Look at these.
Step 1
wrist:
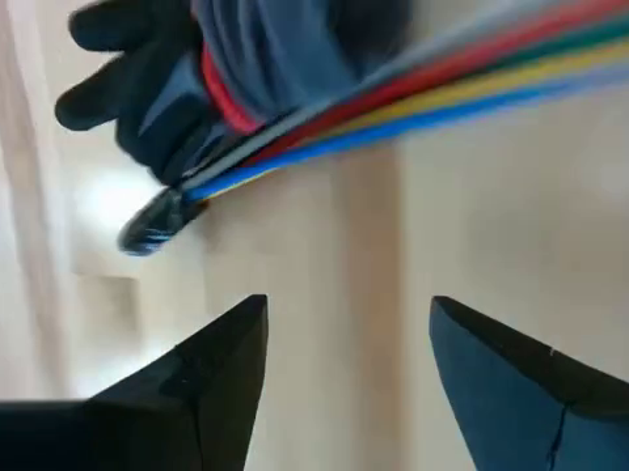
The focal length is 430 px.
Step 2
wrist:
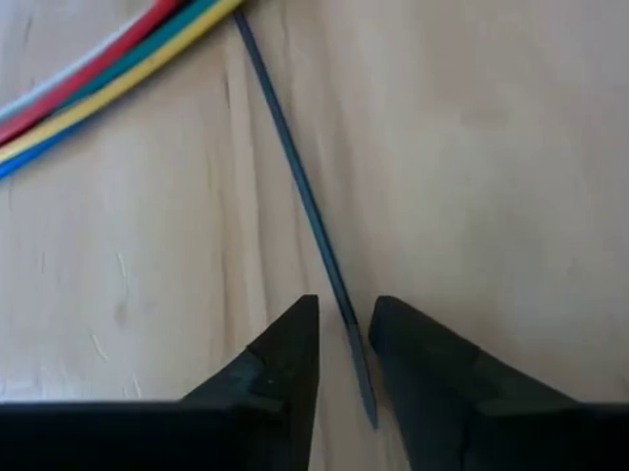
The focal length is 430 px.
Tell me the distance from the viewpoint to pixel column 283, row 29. 5.4 inches
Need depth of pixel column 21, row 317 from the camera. 5.1 inches
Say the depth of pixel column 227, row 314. 4.7 inches
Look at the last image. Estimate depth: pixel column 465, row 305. 4.2 inches
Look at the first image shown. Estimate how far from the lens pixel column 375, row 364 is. 6.9 inches
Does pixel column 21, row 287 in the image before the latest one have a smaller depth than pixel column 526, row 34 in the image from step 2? no
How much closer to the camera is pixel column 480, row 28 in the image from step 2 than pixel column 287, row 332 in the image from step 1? 2.7 inches
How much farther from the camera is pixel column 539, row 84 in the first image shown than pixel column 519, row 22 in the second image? 0.9 inches
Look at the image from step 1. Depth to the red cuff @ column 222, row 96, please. 5.2 inches
